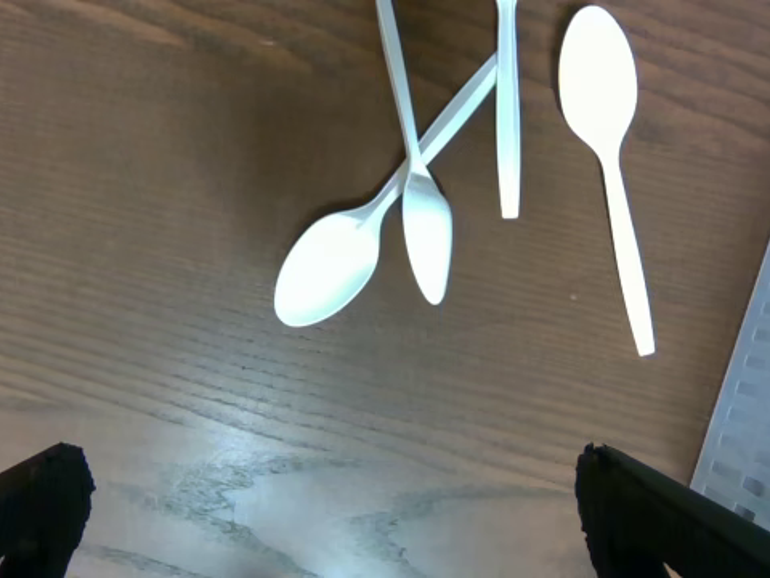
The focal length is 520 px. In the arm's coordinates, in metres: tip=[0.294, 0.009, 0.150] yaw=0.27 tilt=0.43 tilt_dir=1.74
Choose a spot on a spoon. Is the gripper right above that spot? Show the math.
Spoon: pixel (597, 58)
Where the gripper would land: (310, 348)
Gap right in the picture: about 0.132 m
Gap up in the picture: about 0.139 m
Picture right, in the arm's axes = (cos(yaw), sin(yaw)) = (cos(0.27), sin(0.27)) = (0.964, 0.267)
Picture up, in the arm's axes = (-sin(yaw), cos(yaw)) = (-0.267, 0.964)
Move = gap right * picture right + gap up * picture up = 0.132 * (0.964, 0.267) + 0.139 * (-0.267, 0.964) = (0.090, 0.169) m
New position = tip + move = (0.294, 0.009) + (0.090, 0.169) = (0.384, 0.178) m
Length of the move = sqrt(0.090^2 + 0.169^2) = 0.191 m
Lined up (within 0.02 m)? 0.191 >= 0.02, so no
